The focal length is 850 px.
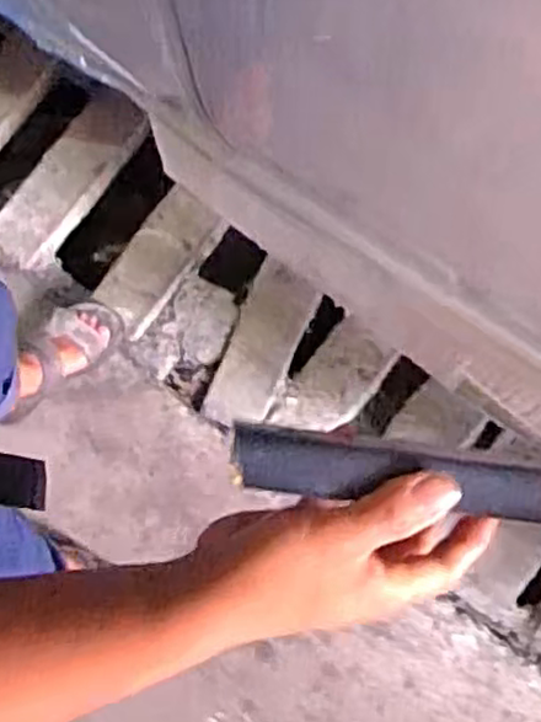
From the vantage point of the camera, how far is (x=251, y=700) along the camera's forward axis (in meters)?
1.251

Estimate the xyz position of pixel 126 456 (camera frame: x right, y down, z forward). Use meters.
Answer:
(-0.232, 0.154, 1.331)

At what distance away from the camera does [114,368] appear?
1.380 m

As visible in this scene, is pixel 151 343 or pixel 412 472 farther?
pixel 151 343

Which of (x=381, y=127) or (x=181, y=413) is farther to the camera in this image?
(x=181, y=413)

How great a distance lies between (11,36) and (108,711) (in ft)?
3.833

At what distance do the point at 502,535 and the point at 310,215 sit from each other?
0.721 metres

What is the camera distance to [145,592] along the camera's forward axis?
15.07 inches

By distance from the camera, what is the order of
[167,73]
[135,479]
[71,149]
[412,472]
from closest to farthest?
[412,472]
[167,73]
[135,479]
[71,149]

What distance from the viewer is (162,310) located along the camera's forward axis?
1.435m

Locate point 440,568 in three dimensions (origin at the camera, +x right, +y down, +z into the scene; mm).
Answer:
(79, 97, 394)

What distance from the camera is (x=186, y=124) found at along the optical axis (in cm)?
92.2

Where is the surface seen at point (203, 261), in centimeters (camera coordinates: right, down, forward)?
(-11.5, -16.6, 143.5)

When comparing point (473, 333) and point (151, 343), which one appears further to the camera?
point (151, 343)

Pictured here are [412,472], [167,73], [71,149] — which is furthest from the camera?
[71,149]

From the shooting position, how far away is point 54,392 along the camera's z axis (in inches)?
54.61

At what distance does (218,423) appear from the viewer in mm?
1397

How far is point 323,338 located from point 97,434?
0.405m

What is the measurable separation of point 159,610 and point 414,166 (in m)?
0.638

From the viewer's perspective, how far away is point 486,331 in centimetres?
87.6

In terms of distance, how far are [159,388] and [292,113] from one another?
0.603 metres

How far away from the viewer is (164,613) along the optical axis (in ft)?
1.205

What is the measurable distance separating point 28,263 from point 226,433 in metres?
0.452
